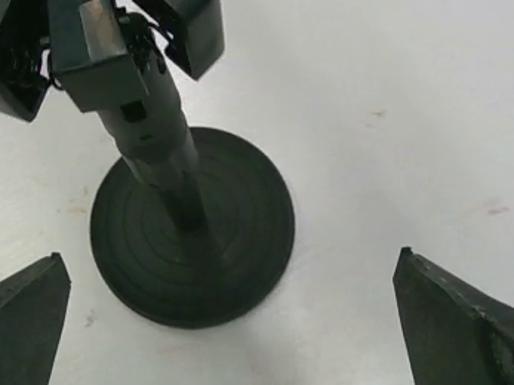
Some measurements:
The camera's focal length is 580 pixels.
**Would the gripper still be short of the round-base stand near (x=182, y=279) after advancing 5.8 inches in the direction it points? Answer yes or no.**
No.

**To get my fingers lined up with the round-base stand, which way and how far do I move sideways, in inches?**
Left by 1.2 inches.

